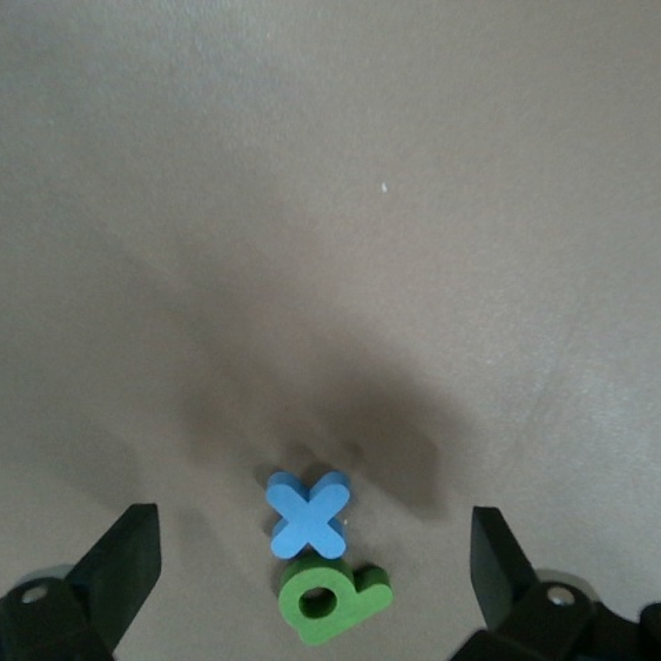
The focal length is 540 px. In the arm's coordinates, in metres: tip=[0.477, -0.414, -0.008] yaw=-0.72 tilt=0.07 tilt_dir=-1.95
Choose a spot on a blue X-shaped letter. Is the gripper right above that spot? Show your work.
Blue X-shaped letter: at (309, 522)
Spot straight below the gripper: (315, 538)
Error right in the image ≈ -0.002 m
Error up in the image ≈ 0.009 m
Image right, in the arm's axes = (cos(yaw), sin(yaw)) = (cos(-0.72), sin(-0.72)) = (0.752, -0.659)
Image up, in the arm's axes = (-sin(yaw), cos(yaw)) = (0.659, 0.752)
Move = error right * image right + error up * image up = -0.002 * (0.752, -0.659) + 0.009 * (0.659, 0.752) = (0.004, 0.008) m
Goal = tip + move = (0.477, -0.414) + (0.004, 0.008) = (0.481, -0.406) m
Distance to move = sqrt(0.004^2 + 0.008^2) = 0.009 m
Lined up (within 0.02 m)? 0.009 < 0.02, so yes
